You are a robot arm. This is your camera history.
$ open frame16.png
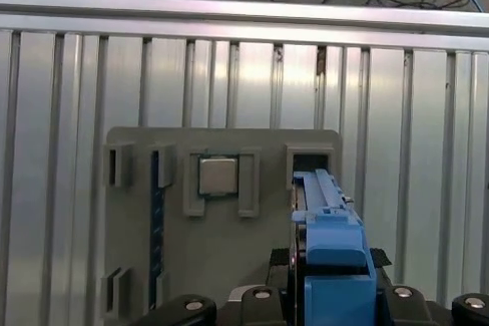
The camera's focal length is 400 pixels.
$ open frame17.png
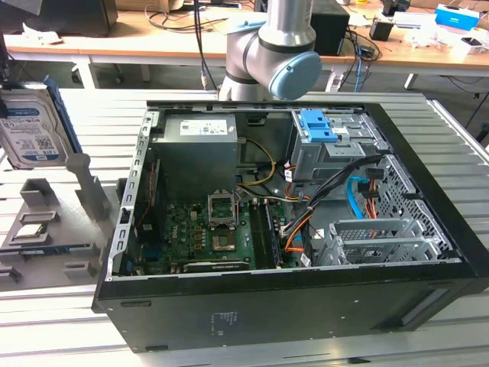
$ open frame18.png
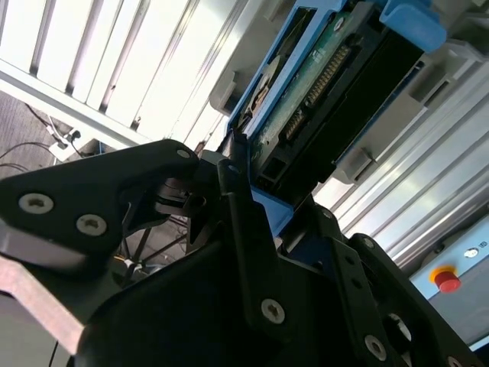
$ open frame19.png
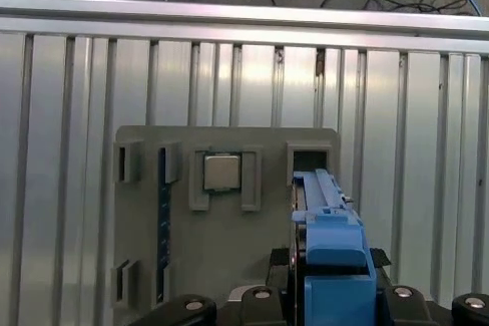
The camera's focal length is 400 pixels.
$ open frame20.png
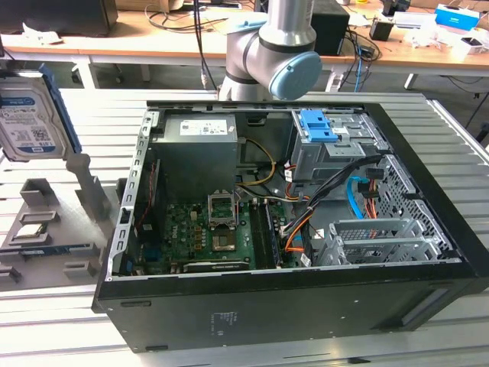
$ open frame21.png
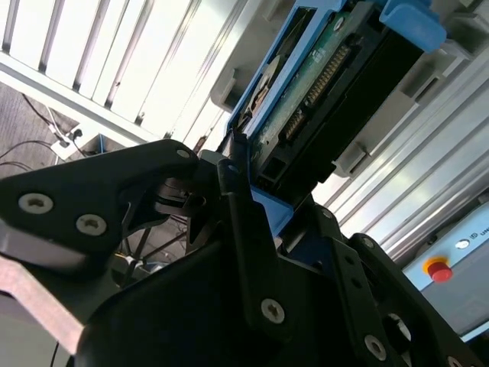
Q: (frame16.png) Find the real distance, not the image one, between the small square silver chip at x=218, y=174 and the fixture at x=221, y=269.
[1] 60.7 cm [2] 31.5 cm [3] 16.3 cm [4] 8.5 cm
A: 4
